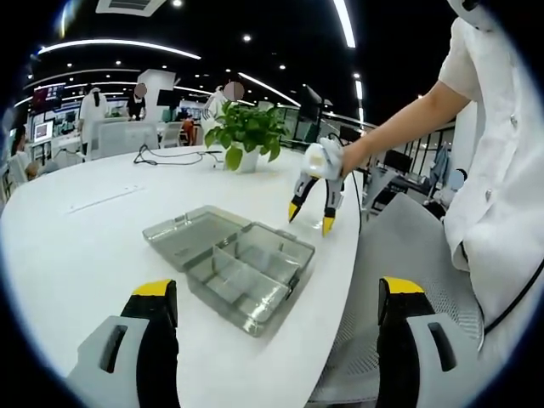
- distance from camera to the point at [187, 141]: 377.4 cm
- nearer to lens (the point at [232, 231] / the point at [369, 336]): The point at [369, 336]
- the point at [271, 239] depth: 30.4 cm
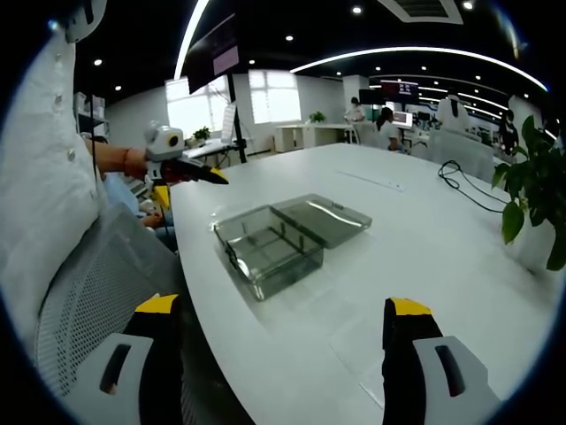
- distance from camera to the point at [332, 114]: 583.3 cm
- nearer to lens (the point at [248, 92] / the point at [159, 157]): The point at [159, 157]
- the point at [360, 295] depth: 21.4 cm
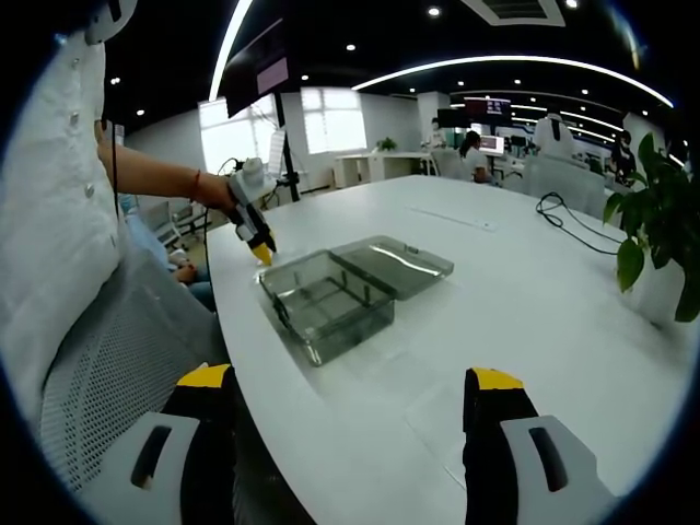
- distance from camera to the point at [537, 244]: 39.8 cm
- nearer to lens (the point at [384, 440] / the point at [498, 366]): The point at [384, 440]
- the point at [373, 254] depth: 38.3 cm
